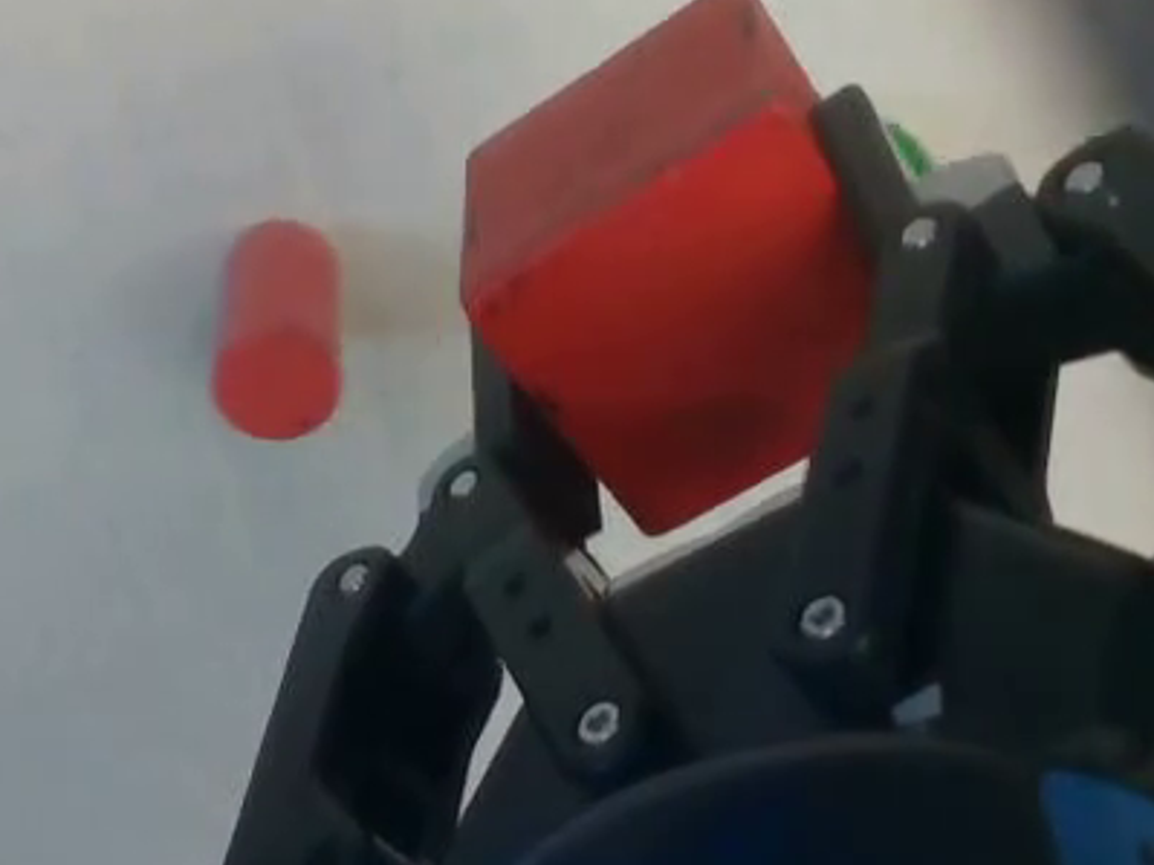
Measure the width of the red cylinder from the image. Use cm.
~2.6 centimeters
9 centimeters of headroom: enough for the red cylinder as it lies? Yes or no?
yes
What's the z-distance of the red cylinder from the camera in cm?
~38.3 centimeters
